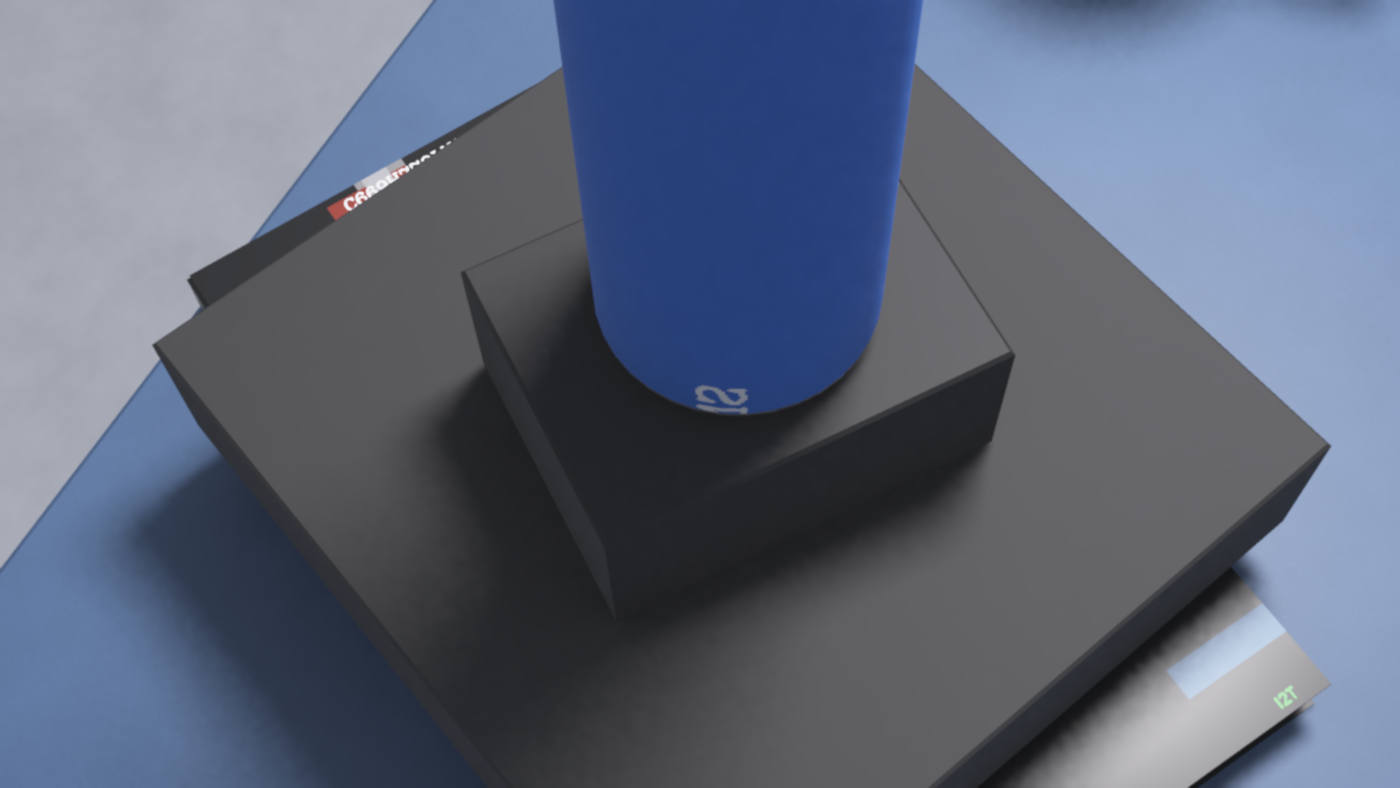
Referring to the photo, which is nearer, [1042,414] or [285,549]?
[1042,414]

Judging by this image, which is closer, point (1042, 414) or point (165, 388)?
point (1042, 414)

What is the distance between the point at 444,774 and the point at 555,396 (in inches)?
4.24

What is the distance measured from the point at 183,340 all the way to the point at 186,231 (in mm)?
921

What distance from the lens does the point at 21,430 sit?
1.23 meters

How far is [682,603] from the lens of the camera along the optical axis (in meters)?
0.38

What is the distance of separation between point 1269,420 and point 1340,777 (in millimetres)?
82

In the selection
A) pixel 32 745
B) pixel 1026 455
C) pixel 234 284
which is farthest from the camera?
pixel 234 284

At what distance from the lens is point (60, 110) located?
1336mm

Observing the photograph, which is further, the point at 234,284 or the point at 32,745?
the point at 234,284

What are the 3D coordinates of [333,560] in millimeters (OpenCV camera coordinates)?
(-72, 33, 382)

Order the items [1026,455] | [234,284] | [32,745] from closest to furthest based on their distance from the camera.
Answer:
[1026,455], [32,745], [234,284]

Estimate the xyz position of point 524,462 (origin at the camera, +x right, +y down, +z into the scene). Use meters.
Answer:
(-0.035, 0.014, 0.391)

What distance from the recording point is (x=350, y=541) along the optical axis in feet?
1.26

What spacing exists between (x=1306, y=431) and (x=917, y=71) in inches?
4.52

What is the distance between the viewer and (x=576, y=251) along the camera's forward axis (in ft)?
1.21

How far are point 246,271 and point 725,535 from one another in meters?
0.16

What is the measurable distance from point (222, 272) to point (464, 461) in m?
0.10

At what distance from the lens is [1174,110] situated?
49.1 centimetres

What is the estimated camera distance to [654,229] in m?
0.30

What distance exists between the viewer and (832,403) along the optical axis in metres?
0.35

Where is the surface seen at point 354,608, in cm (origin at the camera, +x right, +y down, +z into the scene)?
(-7.0, 4.4, 39.7)

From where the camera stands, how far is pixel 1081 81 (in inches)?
19.52
